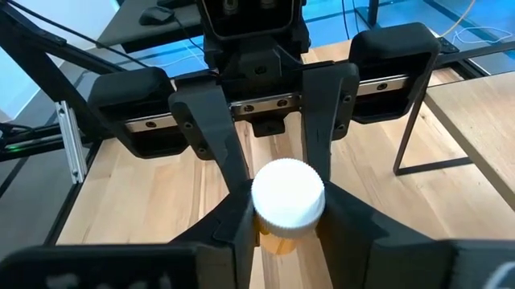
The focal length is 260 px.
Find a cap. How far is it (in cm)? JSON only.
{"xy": [287, 197], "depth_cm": 9.0}
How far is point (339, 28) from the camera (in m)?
2.41
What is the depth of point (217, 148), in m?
0.12
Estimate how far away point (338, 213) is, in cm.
7.6
